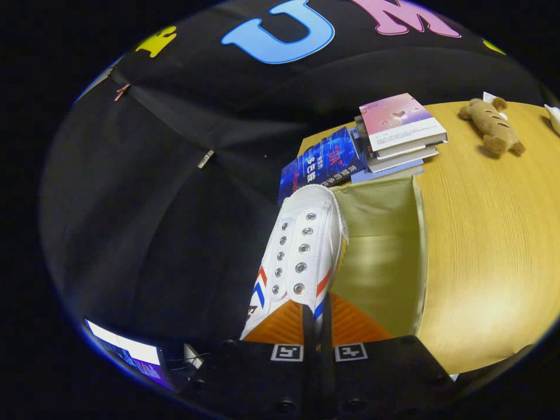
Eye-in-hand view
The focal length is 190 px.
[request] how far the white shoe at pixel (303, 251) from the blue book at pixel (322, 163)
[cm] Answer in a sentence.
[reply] I get 39.0 cm.
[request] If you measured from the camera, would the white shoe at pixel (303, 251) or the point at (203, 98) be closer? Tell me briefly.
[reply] The white shoe at pixel (303, 251), it seems.
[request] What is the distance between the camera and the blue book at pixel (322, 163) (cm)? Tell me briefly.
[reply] Approximately 47.4 cm.
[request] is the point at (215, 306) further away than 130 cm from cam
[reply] no
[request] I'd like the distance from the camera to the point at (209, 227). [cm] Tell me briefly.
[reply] About 82.6 cm.
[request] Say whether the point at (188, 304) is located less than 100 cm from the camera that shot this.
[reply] yes
